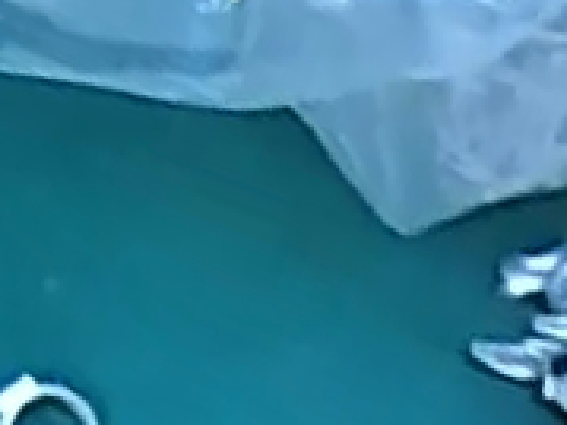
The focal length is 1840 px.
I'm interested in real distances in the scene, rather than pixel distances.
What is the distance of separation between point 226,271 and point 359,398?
1.61 inches

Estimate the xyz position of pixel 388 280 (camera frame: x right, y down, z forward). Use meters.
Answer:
(0.022, 0.015, 0.400)

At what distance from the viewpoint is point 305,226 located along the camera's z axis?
1.337 feet

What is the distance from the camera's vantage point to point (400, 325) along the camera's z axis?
39.4 centimetres

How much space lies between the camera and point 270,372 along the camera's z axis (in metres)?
0.385

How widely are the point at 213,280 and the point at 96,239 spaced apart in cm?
2.7

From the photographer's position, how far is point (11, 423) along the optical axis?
1.166 feet

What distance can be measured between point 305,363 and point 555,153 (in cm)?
6.7

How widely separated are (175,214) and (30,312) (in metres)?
0.042

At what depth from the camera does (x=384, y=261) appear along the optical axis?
40.2 cm

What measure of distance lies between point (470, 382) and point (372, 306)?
2.7cm

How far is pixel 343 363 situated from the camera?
1.274 ft

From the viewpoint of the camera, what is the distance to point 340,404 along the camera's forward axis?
1.256 feet

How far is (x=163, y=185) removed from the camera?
0.408 metres

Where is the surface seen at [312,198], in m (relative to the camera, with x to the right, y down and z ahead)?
(0.006, -0.003, 0.411)

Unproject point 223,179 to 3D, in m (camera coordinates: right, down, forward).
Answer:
(-0.013, -0.007, 0.411)

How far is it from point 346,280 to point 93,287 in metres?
0.055

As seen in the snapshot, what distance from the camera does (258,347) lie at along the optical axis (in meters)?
0.389
